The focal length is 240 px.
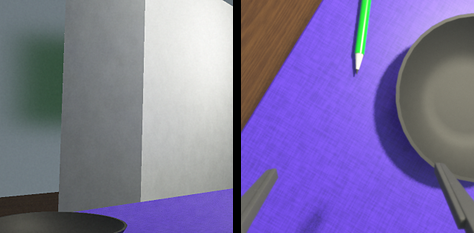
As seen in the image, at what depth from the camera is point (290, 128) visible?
234 millimetres

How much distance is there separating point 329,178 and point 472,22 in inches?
7.79

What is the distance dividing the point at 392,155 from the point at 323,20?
150 mm

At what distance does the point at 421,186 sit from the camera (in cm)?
23.0

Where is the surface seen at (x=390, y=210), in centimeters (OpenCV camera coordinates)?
(3.2, 9.1, 22.9)

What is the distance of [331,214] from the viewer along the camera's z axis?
229 millimetres

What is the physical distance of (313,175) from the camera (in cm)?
23.1

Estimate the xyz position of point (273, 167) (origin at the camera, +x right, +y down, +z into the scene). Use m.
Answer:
(-0.079, 0.048, 0.232)

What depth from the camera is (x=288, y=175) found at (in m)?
0.231

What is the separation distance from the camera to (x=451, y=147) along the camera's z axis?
0.224 m

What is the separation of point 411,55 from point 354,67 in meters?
0.058

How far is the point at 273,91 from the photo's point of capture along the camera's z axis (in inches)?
9.27

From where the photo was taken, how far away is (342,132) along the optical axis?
0.765ft

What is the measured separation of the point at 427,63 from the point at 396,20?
5.5 centimetres

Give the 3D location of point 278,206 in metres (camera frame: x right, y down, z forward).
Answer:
(-0.074, 0.085, 0.230)

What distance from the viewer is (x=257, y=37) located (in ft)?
2.984
